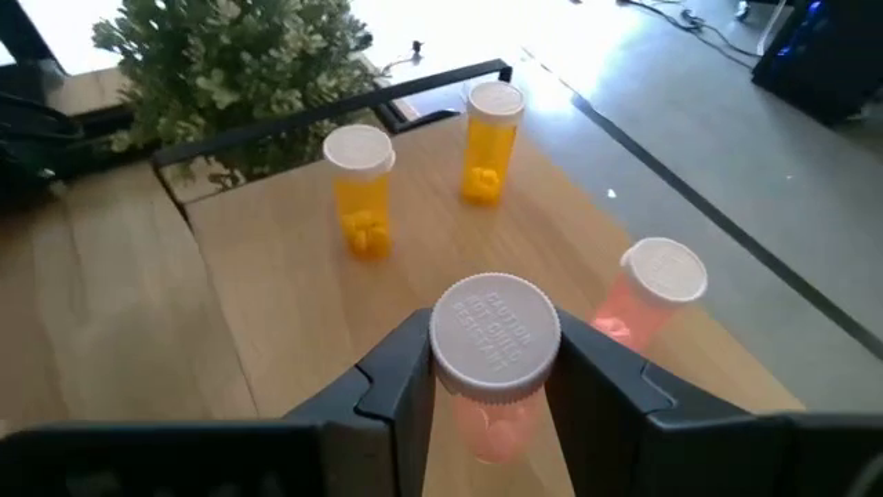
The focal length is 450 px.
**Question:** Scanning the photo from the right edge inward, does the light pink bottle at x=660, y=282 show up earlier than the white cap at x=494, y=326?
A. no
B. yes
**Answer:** B.

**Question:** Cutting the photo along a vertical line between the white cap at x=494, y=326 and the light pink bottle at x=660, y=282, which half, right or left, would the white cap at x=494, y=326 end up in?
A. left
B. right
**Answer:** A.

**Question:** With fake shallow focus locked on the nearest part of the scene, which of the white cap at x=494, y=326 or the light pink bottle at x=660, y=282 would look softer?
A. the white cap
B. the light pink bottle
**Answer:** B.

